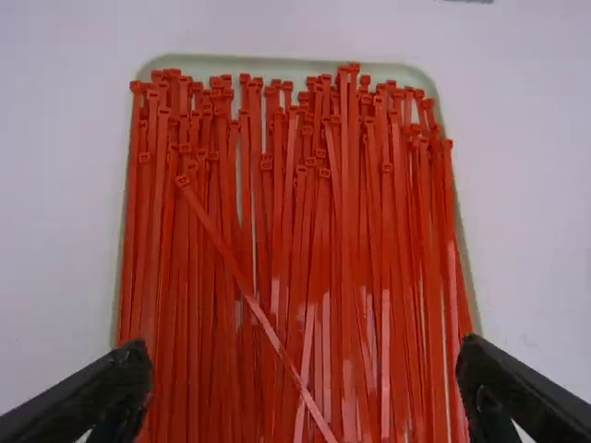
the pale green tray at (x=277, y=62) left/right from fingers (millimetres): 24 to the left
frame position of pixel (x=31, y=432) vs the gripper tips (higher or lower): lower
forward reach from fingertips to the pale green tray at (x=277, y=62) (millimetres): 283
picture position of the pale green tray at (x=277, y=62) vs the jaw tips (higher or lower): higher
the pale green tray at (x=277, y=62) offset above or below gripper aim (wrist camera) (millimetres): 62 up
